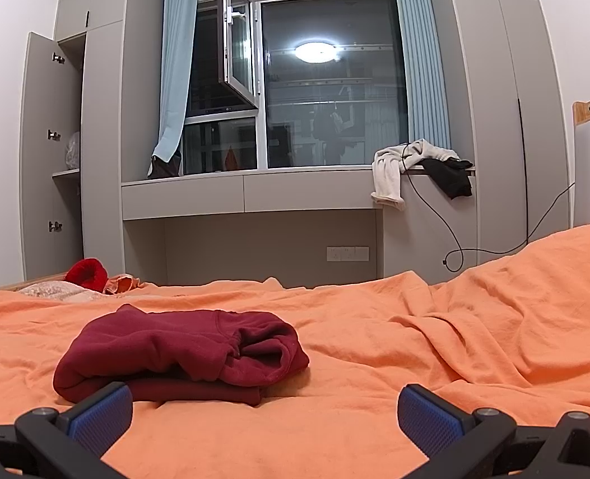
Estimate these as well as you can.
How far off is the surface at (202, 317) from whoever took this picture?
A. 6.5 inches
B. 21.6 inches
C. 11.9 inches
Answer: B
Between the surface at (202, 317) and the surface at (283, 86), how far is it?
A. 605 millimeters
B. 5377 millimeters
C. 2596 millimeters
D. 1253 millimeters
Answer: C
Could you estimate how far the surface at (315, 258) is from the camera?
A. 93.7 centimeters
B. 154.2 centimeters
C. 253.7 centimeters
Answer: C
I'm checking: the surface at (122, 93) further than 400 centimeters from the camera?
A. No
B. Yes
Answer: A
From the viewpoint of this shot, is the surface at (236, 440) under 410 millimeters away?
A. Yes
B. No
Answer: A
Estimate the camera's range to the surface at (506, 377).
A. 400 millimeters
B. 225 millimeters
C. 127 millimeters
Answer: A
